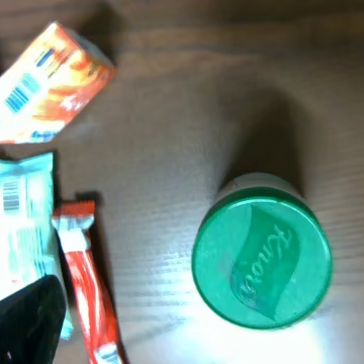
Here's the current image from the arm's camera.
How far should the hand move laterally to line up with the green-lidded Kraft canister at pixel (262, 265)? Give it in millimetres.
right: 18

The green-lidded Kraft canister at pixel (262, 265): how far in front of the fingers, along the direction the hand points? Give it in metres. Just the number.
0.049

